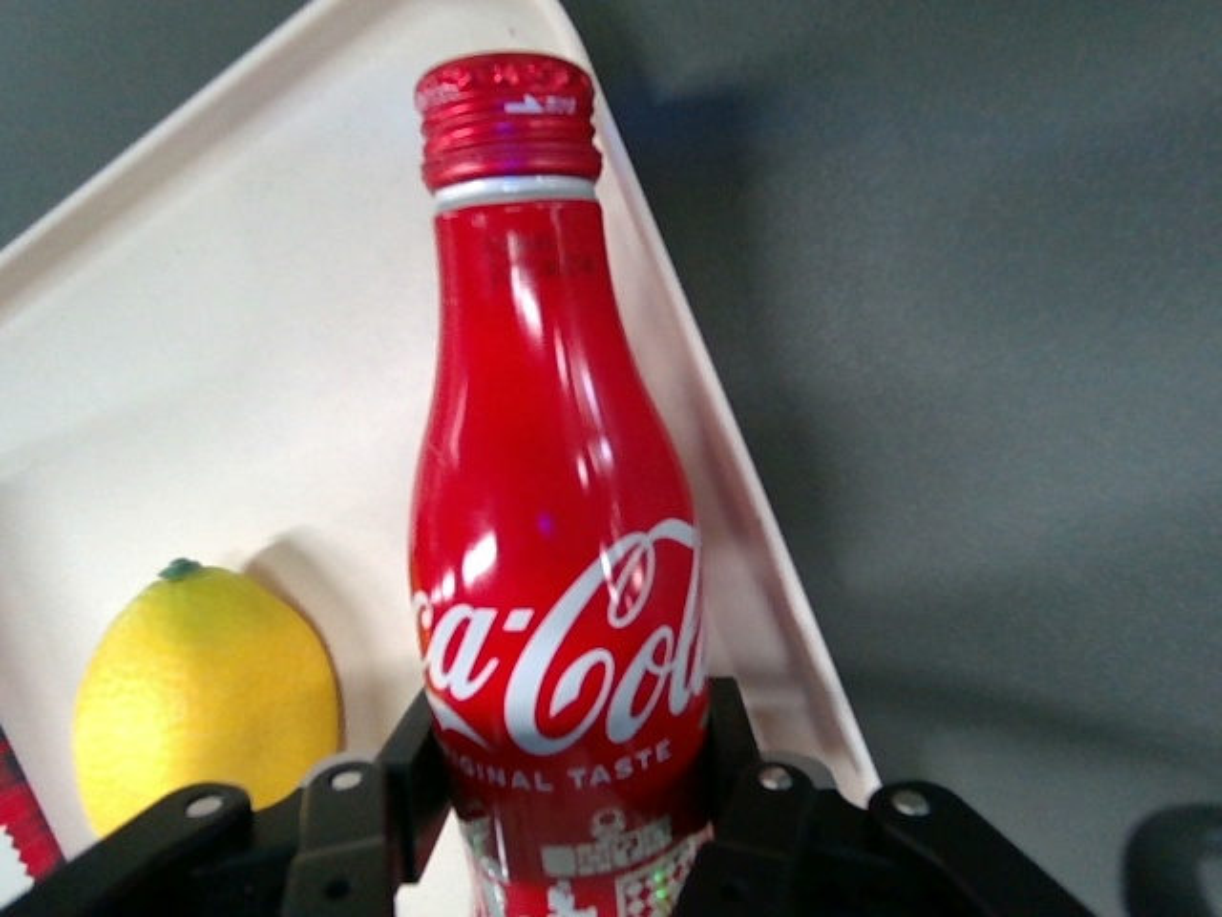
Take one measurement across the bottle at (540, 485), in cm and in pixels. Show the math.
True size ≈ 4.0 cm
Opposite edges: (412, 492), (685, 478)
Size in pixels = √((685 − 412)² + (492 − 478)²) = 273 px
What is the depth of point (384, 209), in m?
0.167
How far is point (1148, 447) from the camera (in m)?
0.132
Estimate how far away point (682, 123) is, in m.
0.145
